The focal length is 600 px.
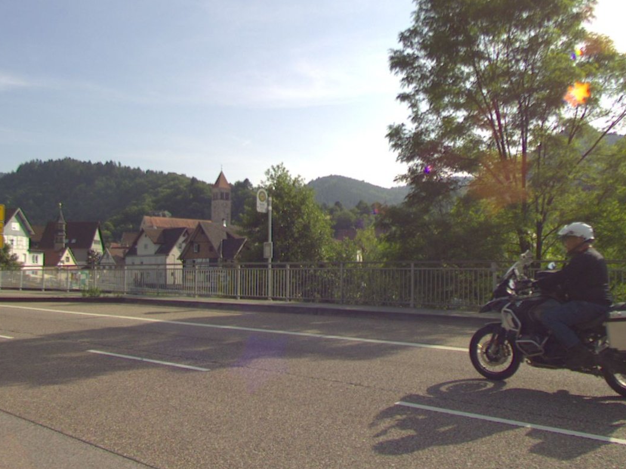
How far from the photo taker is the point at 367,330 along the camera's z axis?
1202 cm

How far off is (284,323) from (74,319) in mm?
5735

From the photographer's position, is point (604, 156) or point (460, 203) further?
point (460, 203)

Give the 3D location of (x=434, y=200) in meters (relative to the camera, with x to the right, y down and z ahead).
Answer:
(4.22, -1.14, 20.76)

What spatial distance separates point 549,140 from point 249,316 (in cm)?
1028

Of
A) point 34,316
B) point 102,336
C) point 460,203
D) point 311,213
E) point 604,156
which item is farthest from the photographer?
point 311,213

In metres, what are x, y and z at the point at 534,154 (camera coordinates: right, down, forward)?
(8.23, -2.88, 22.21)

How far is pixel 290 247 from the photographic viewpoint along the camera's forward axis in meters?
27.7

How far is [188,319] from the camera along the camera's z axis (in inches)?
588

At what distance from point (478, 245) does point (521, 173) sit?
3.98 m

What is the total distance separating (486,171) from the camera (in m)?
19.0

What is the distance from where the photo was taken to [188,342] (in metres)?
10.5

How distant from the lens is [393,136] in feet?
62.3

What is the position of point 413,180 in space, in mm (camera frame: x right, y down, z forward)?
(3137, -1622, 18488)

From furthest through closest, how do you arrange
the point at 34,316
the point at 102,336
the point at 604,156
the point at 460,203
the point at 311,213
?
1. the point at 311,213
2. the point at 460,203
3. the point at 604,156
4. the point at 34,316
5. the point at 102,336

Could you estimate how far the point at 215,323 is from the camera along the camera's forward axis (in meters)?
13.7

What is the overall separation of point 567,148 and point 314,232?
1014cm

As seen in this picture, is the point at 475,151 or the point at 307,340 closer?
the point at 307,340

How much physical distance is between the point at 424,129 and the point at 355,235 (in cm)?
889

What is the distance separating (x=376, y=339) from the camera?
1046 cm

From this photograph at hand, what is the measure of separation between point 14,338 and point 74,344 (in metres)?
1.89

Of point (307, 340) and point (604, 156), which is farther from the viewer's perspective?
point (604, 156)

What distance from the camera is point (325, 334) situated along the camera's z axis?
11.4 m
